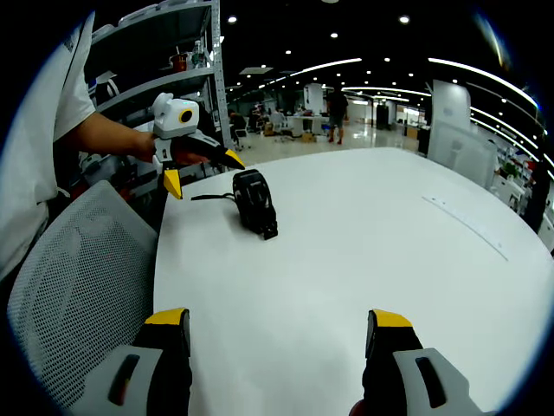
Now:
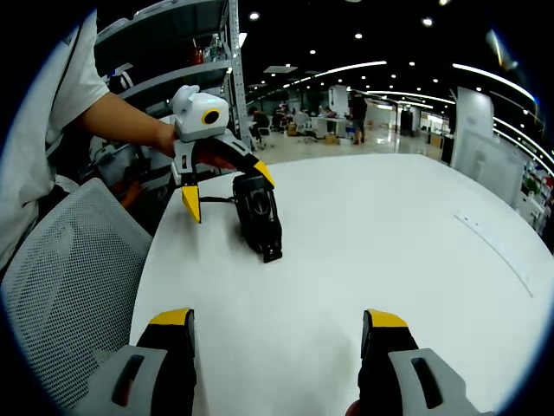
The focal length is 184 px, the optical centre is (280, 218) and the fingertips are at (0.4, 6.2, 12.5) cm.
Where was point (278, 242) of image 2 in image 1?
[274, 223]
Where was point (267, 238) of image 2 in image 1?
[266, 221]
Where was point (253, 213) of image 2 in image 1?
[253, 200]
